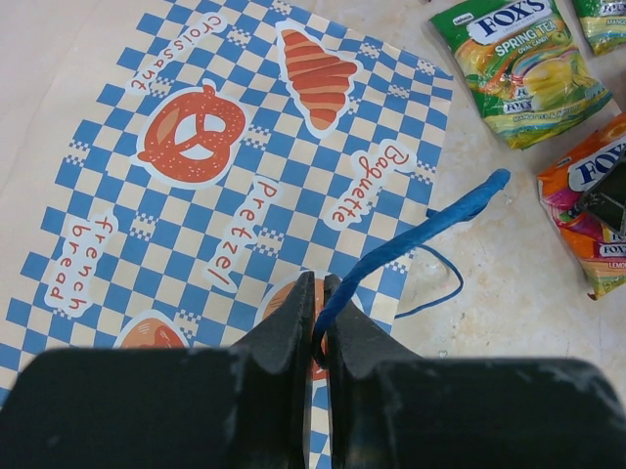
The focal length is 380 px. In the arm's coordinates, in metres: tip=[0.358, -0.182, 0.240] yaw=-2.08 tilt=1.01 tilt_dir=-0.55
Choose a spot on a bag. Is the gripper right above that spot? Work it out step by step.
Bag: at (599, 248)
Spot straight below the gripper: (310, 287)
Gap right in the image ≈ 0.280 m
Gap up in the image ≈ 0.035 m
Image right, in the arm's axes = (cos(yaw), sin(yaw)) = (cos(-2.08), sin(-2.08)) = (-0.487, -0.873)
Image up, in the arm's axes = (-sin(yaw), cos(yaw)) = (0.873, -0.487)
Move = gap right × image right + gap up × image up = 0.280 × (-0.487, -0.873) + 0.035 × (0.873, -0.487) = (-0.106, -0.261) m
Target = tip + move = (0.358, -0.182) + (-0.106, -0.261) = (0.252, -0.443) m
Length of the move = √((-0.106)² + (-0.261)²) = 0.282 m
Lined up (within 0.02 m)? 0.282 ≥ 0.02, so no
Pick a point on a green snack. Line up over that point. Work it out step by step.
Green snack: at (531, 83)
Spot straight below the gripper: (310, 287)
Gap right in the image ≈ 0.218 m
Gap up in the image ≈ 0.198 m
Image right, in the arm's axes = (cos(yaw), sin(yaw)) = (cos(-2.08), sin(-2.08)) = (-0.487, -0.873)
Image up, in the arm's axes = (-sin(yaw), cos(yaw)) = (0.873, -0.487)
Move = gap right × image right + gap up × image up = 0.218 × (-0.487, -0.873) + 0.198 × (0.873, -0.487) = (0.067, -0.287) m
Target = tip + move = (0.358, -0.182) + (0.067, -0.287) = (0.425, -0.469) m
Length of the move = √(0.067² + (-0.287)²) = 0.295 m
Lined up to begin with (within 0.02 m)? 0.295 ≥ 0.02, so no
